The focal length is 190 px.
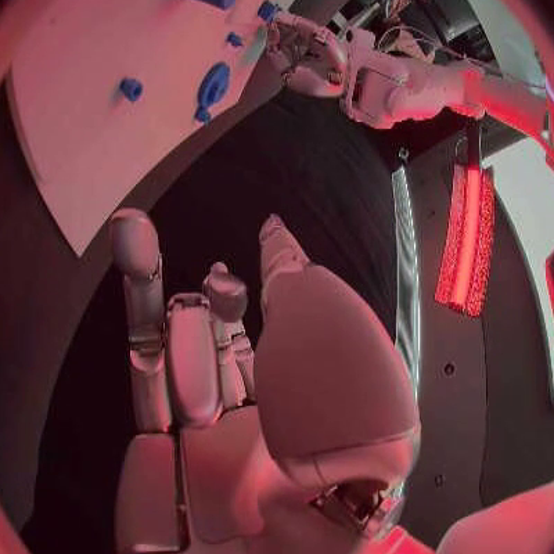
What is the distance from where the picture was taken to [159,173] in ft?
0.856

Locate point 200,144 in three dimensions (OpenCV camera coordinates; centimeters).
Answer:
(-16.3, -23.1, 35.2)

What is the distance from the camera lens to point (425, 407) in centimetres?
102.4

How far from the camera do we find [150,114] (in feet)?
0.479

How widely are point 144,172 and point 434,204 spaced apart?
104.16 inches

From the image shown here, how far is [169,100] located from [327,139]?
163.5cm

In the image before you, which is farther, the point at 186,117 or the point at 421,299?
the point at 421,299

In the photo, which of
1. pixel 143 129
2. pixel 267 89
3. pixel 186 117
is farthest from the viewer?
pixel 267 89

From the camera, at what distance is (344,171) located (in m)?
1.482

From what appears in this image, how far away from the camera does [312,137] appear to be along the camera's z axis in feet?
4.305

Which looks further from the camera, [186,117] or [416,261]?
[416,261]

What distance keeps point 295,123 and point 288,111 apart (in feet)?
0.345

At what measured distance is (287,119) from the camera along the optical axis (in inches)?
46.43

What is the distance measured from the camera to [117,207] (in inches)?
7.22

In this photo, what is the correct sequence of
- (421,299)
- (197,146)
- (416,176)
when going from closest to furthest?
(197,146) < (421,299) < (416,176)

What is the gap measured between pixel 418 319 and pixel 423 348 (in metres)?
0.234

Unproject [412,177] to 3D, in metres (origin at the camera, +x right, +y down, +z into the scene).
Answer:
(1.983, -1.208, 2.245)

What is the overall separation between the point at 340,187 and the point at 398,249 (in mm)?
1107

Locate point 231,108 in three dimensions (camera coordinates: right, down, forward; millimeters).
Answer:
(-103, -317, 371)

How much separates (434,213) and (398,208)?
0.561 m

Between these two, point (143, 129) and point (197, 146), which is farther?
point (197, 146)

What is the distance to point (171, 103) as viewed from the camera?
166 mm

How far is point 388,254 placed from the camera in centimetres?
168.1
